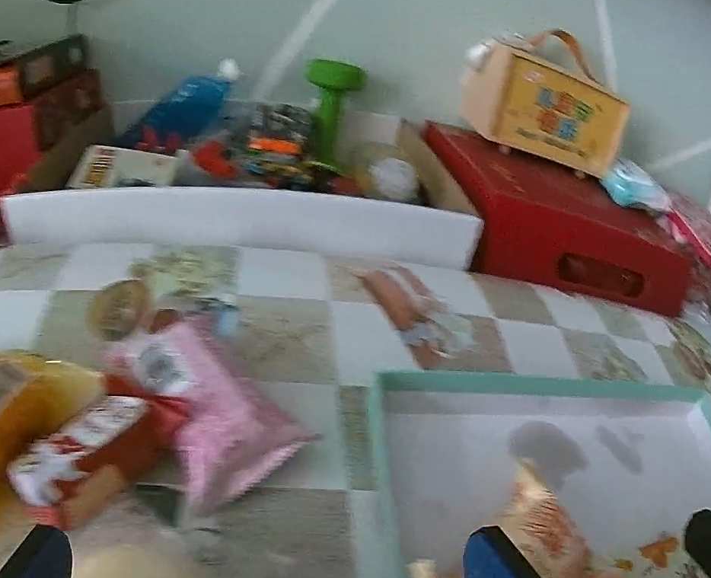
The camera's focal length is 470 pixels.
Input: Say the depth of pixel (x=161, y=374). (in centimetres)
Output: Roughly 19.9 centimetres.
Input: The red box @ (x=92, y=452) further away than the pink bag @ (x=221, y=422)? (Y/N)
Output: N.
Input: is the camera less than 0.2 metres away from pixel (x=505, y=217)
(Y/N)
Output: N.
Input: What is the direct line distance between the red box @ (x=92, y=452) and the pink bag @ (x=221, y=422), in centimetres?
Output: Roughly 5.7 centimetres.
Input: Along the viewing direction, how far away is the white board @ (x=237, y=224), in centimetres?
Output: Roughly 36.0 centimetres.
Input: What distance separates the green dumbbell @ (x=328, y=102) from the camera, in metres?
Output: Roughly 0.568 metres.
